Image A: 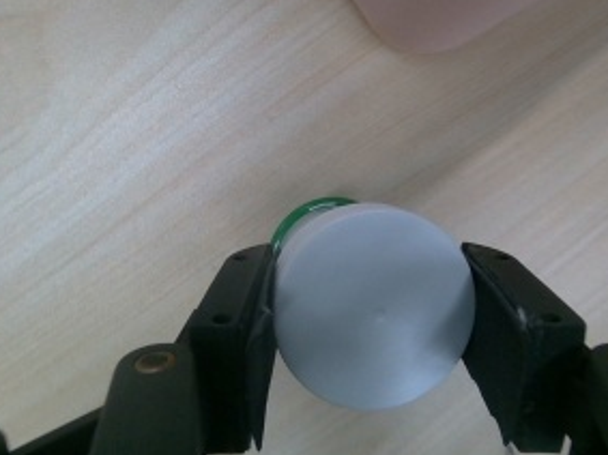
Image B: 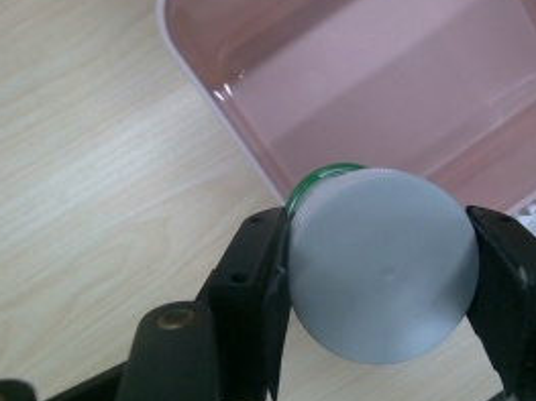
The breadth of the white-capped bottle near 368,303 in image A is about 1.4 in.
